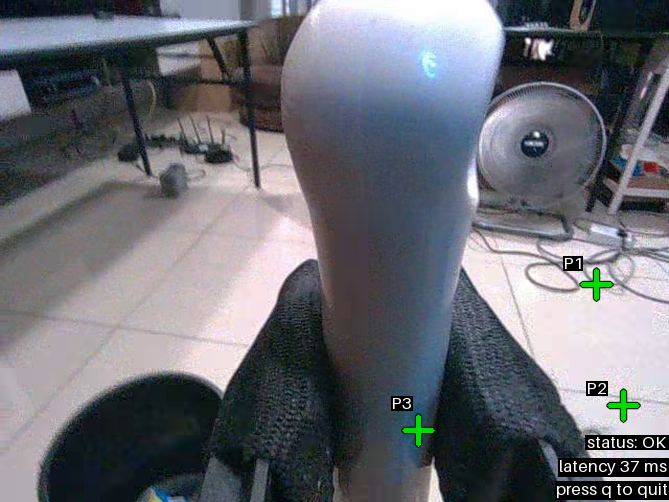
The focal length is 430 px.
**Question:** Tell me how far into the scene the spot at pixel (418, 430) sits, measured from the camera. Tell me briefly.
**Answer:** 6.5 cm, roughly.

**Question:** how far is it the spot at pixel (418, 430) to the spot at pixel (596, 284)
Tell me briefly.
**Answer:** Somewhere around 133.3 cm.

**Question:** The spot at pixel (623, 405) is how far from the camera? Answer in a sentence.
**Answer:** It's about 86.3 cm away.

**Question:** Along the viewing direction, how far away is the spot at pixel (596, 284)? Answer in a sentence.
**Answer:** It's roughly 119.1 cm from the lens.

